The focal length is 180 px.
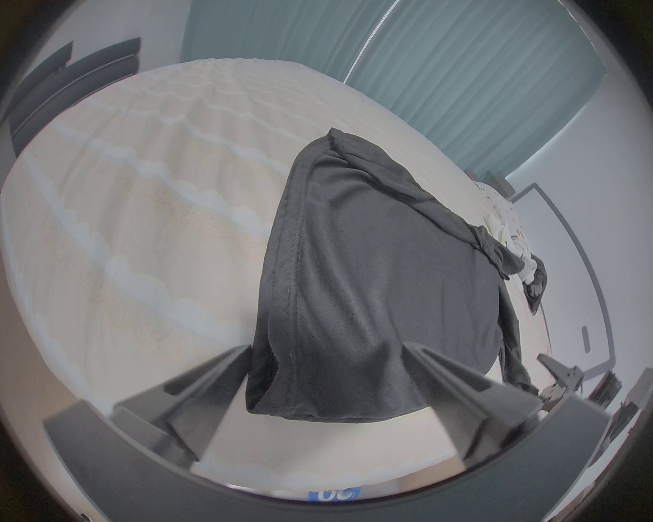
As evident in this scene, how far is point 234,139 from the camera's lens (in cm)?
15.4

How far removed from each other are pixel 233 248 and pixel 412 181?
0.272m

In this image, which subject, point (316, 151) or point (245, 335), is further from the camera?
point (316, 151)

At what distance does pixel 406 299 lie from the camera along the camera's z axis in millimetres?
145

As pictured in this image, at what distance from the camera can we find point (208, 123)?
0.148 m

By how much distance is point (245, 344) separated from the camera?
84 millimetres

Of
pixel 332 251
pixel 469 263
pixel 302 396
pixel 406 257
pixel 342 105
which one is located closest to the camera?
pixel 302 396

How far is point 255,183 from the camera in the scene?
13.9 cm

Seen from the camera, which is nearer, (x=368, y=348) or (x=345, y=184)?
(x=368, y=348)

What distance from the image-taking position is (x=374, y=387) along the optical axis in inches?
3.76

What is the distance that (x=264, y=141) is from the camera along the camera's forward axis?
0.171 metres

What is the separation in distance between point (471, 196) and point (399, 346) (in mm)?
868

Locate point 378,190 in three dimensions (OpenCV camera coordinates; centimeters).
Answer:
(6.6, -8.7, 20.5)

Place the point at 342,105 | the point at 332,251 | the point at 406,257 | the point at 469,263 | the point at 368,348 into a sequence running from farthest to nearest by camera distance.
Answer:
the point at 342,105, the point at 469,263, the point at 406,257, the point at 332,251, the point at 368,348

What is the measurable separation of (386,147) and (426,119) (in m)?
1.311

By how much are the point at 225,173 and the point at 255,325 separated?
0.127 metres

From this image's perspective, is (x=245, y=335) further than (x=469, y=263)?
No

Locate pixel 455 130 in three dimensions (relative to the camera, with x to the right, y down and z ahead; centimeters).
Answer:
(107.2, -107.9, 103.4)

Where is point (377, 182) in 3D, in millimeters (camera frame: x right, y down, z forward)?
(65, -99, 208)

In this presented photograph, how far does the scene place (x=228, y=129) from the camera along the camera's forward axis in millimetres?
157

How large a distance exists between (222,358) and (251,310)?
31 millimetres

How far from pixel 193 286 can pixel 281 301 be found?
5.2 cm

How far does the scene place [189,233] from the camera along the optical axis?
9.7 cm
